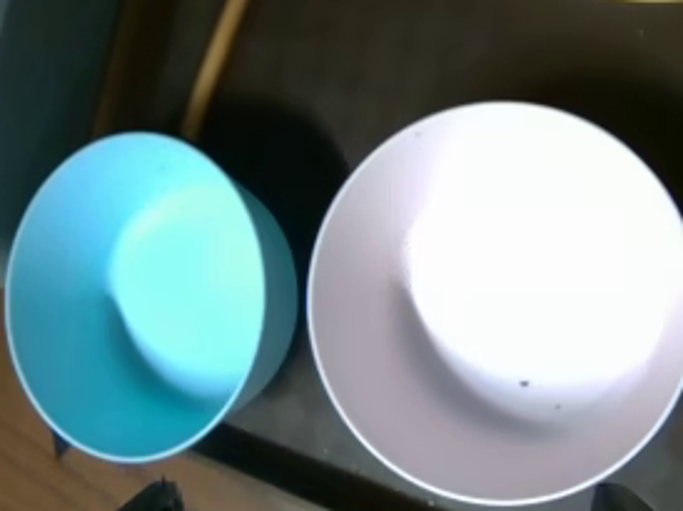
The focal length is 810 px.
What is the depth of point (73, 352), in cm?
32.9
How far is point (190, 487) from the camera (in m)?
0.337
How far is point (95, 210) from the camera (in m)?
0.329
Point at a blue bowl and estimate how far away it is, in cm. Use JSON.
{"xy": [148, 262], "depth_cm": 34.7}
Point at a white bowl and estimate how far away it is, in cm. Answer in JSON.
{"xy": [502, 287], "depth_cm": 28.3}
